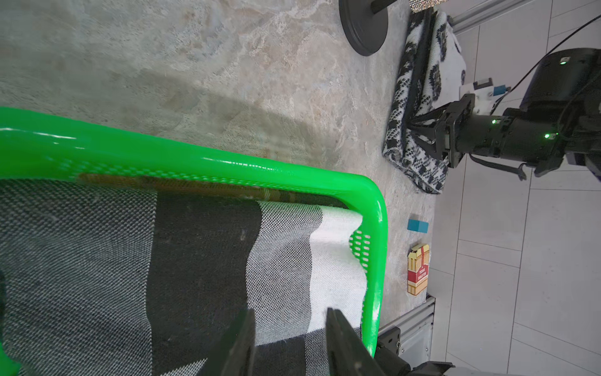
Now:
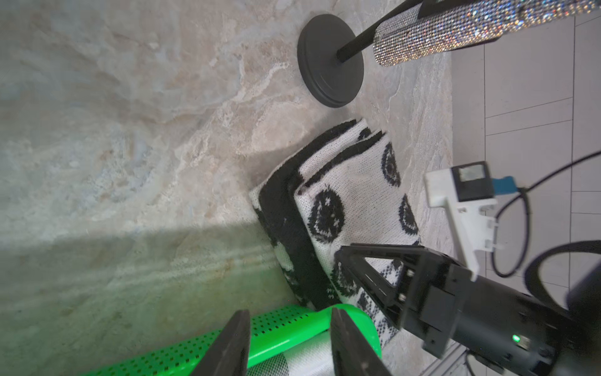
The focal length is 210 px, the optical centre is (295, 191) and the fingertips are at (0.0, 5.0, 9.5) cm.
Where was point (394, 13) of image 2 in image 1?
out of view
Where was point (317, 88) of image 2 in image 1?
[352, 30]
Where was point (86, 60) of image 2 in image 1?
out of view
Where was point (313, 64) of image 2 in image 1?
[352, 7]
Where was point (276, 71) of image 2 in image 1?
[322, 3]
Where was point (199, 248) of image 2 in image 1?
[246, 129]
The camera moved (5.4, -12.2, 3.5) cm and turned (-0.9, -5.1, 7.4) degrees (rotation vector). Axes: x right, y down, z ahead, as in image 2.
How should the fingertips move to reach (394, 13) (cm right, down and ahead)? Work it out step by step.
Same point in image 1: out of view, so can't triangulate
Estimated depth ~ 20.8 cm
Right of the camera ~ 9.8 cm
Down from the camera ~ -16.5 cm
From the fingertips = (right, down, depth) - fingertips = (9.8, -16.5, 20.8) - (0.0, 5.0, 9.5) = (9.8, -21.5, 11.3) cm
Would the fingertips close on that exact spot? no
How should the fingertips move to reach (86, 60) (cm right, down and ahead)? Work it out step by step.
Same point in image 1: out of view, so can't triangulate
Estimated depth ~ 16.9 cm
Right of the camera ~ -16.9 cm
Down from the camera ~ -10.0 cm
From the fingertips = (right, down, depth) - fingertips = (-16.9, -10.0, 16.9) - (0.0, 5.0, 9.5) = (-16.9, -15.0, 7.4) cm
Would the fingertips close on that exact spot? no
